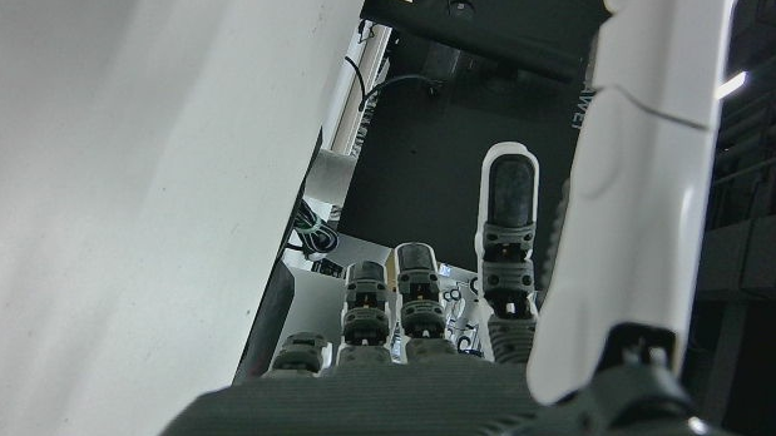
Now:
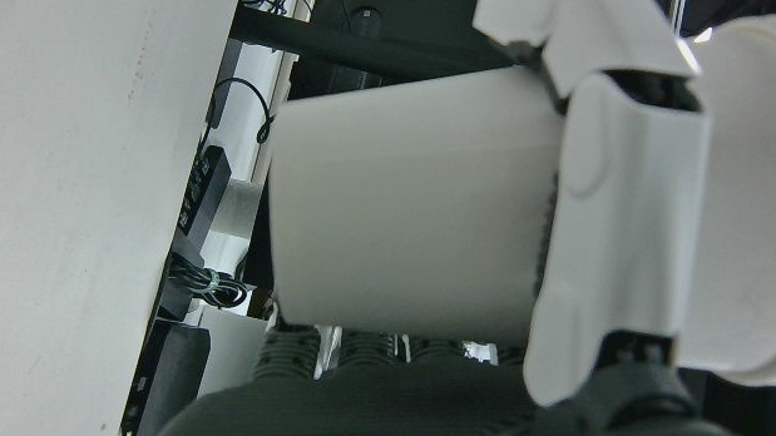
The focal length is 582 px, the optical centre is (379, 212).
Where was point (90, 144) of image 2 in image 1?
[290, 61]
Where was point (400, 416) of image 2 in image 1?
on the gripper
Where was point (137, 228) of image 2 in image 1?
[295, 146]
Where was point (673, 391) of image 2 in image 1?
on the gripper
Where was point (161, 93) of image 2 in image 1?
[326, 37]
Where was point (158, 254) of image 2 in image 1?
[298, 177]
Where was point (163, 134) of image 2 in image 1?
[321, 73]
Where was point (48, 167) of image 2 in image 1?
[271, 68]
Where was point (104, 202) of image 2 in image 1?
[287, 113]
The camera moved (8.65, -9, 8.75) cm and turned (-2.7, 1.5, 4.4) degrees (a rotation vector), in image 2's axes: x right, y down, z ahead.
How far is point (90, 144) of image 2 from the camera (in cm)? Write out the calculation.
Same point in image 1: (290, 61)
Lens distortion: small
Corrected for the turn = (290, 61) rotated by (2.7, -1.5, -4.4) degrees = (260, 39)
Shift in x = 260 - 90 = 170 px
Pixels from centre = 260 - 379 = -119 px
Depth = (focal length * move right - pixels from centre * move ahead) / shift = (582 * 8.65 - (-119) * 8.75) / 170 = (5034.3 - (-1041.25)) / 170 = 6075.55 / 170 = 35.7 cm
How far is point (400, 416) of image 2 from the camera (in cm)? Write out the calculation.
Same point in image 1: it moves with the camera, so can't triangulate
Depth by eye ≈ 10.0 cm
